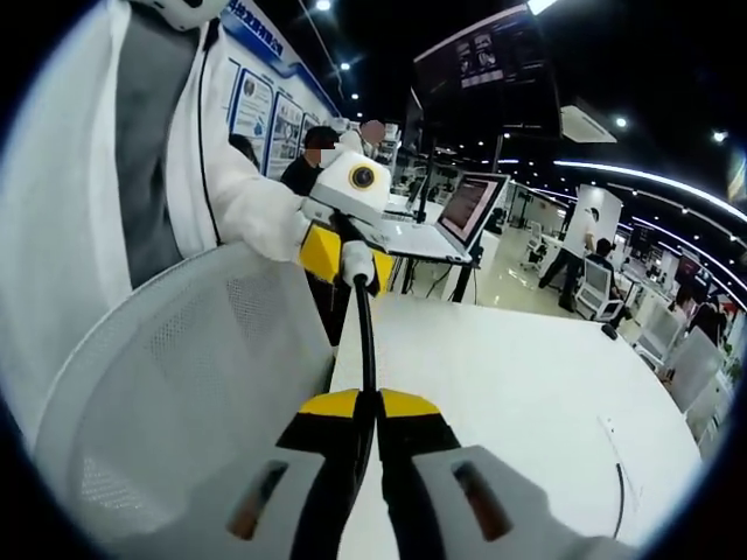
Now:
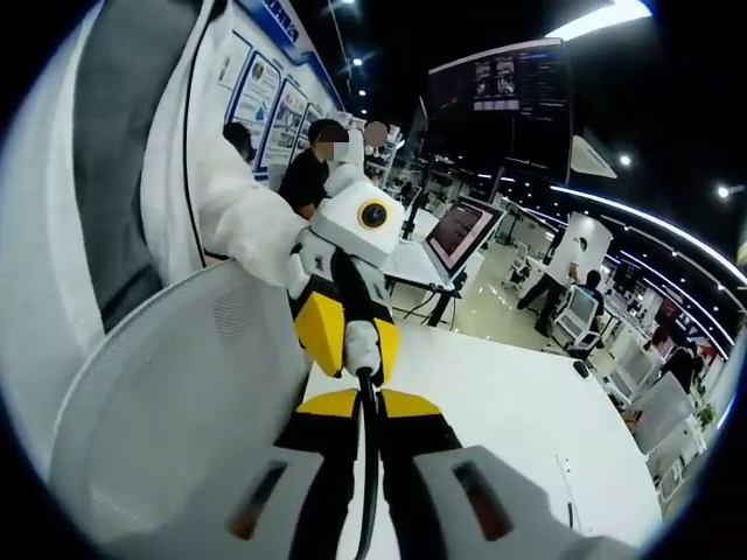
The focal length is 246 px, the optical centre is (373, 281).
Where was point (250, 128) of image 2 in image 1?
[251, 143]
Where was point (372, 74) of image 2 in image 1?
[361, 76]
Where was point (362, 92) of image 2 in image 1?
[354, 96]
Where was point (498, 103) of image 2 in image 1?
[484, 76]
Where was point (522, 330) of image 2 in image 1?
[546, 308]
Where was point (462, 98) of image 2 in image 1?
[450, 78]
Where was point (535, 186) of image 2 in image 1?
[539, 163]
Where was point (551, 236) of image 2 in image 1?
[563, 213]
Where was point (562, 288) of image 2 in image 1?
[580, 261]
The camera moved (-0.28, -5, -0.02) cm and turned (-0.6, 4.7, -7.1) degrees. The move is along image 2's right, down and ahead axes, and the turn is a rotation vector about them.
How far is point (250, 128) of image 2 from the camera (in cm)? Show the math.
In image 1: (251, 143)
Lens distortion: too large to triangulate
Estimated depth ≈ 173.6 cm
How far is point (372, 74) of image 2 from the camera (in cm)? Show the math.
In image 1: (361, 76)
Lens distortion: too large to triangulate
Estimated depth ≈ 293.7 cm
